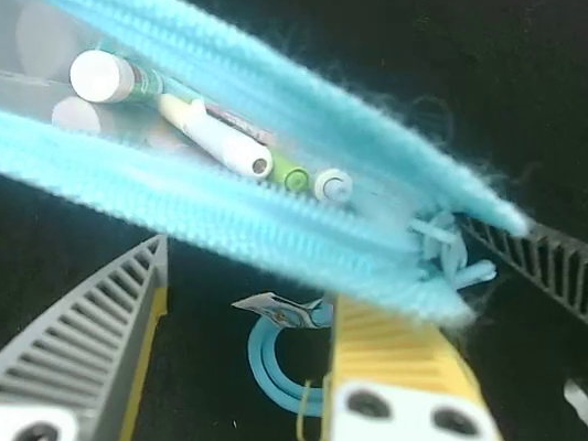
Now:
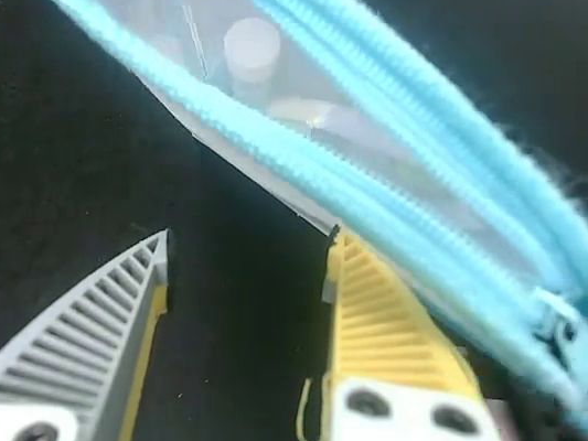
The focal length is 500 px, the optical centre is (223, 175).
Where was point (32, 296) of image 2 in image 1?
out of view
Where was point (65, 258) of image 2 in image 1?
out of view
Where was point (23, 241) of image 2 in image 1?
out of view
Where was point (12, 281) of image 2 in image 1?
out of view
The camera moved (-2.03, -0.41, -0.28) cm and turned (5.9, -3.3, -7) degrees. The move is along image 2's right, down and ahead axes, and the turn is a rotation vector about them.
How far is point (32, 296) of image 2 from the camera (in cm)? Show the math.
Match in image 1: out of view, so can't triangulate
Depth by eye ≈ 23.7 cm
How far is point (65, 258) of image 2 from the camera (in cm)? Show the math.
Match in image 1: out of view, so can't triangulate
Depth by eye ≈ 25.0 cm
